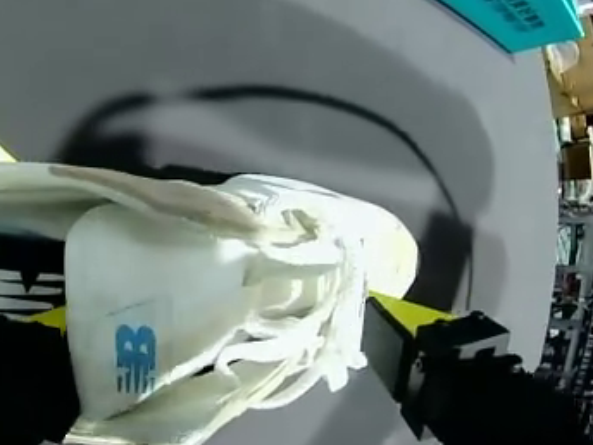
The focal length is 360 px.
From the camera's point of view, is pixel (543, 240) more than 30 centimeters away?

yes

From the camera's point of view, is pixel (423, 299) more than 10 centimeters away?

yes

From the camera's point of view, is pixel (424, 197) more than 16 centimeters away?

yes

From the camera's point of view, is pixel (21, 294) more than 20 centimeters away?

no

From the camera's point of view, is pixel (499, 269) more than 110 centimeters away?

no

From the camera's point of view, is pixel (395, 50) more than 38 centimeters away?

no

